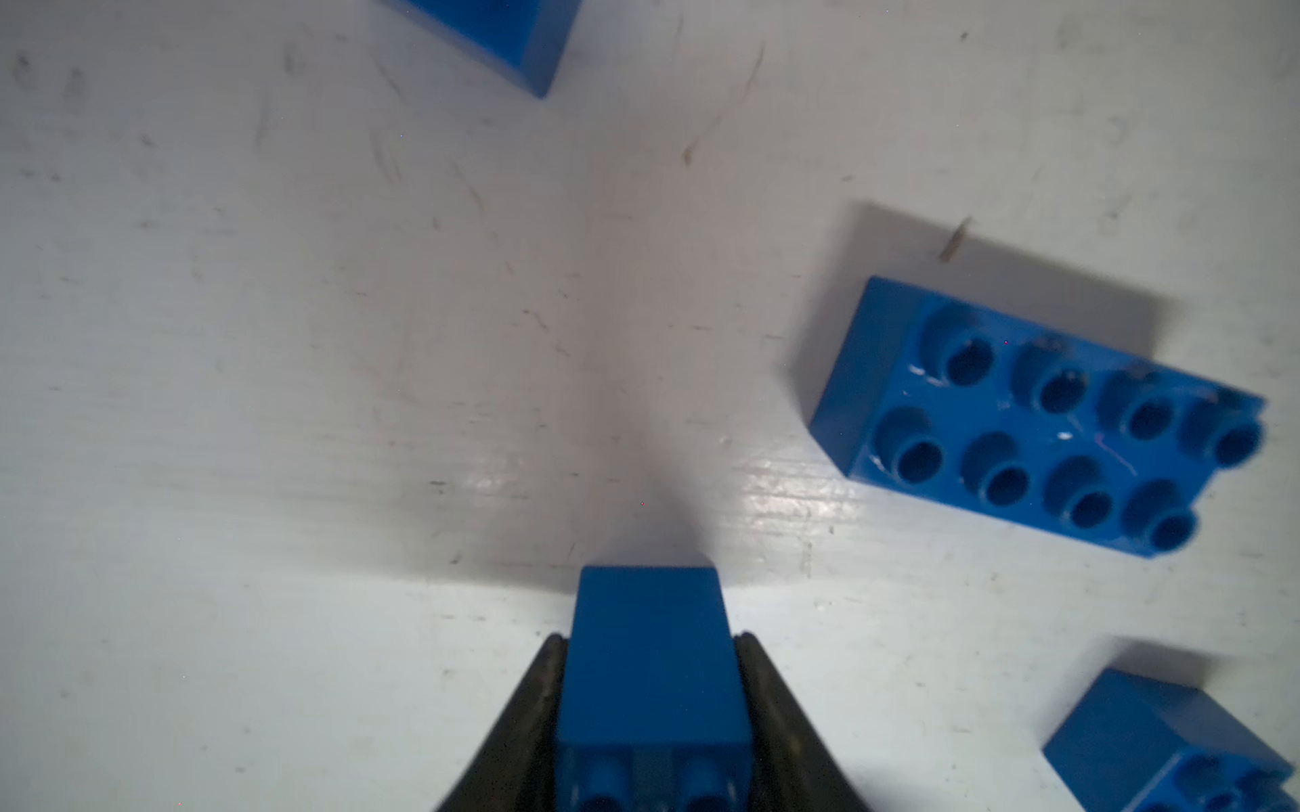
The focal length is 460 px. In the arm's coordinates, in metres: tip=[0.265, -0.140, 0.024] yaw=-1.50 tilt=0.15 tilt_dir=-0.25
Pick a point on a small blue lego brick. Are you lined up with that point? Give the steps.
Small blue lego brick: pixel (651, 667)
Where the gripper would land: (647, 654)
Offset right in the picture ≈ 0.000 m
Offset up in the picture ≈ 0.009 m, ignoring height (the point only appears below the landing spot because of the viewpoint)
Picture right, in the arm's axes = (cos(yaw), sin(yaw)) = (cos(-1.50), sin(-1.50)) = (0.071, -0.997)
Picture up, in the arm's axes = (-sin(yaw), cos(yaw)) = (0.997, 0.071)
Move = offset right × picture right + offset up × picture up = 0.000 × (0.071, -0.997) + 0.009 × (0.997, 0.071) = (0.009, 0.001) m
Target = tip + move = (0.265, -0.140) + (0.009, 0.001) = (0.274, -0.139) m
Length of the move = √(0.009² + 0.001²) = 0.009 m
Lined up (within 0.02 m)? 0.009 < 0.02, so yes
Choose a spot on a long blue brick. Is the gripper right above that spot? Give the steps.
Long blue brick: pixel (1041, 415)
Where the gripper would land: (647, 654)
Offset right in the picture ≈ 0.061 m
Offset up in the picture ≈ 0.053 m
Picture right, in the arm's axes = (cos(yaw), sin(yaw)) = (cos(-1.50), sin(-1.50)) = (0.071, -0.997)
Picture up, in the arm's axes = (-sin(yaw), cos(yaw)) = (0.997, 0.071)
Move = offset right × picture right + offset up × picture up = 0.061 × (0.071, -0.997) + 0.053 × (0.997, 0.071) = (0.057, -0.057) m
Target = tip + move = (0.265, -0.140) + (0.057, -0.057) = (0.322, -0.197) m
Length of the move = √(0.057² + (-0.057)²) = 0.081 m
Lined up (within 0.02 m)? 0.081 ≥ 0.02, so no
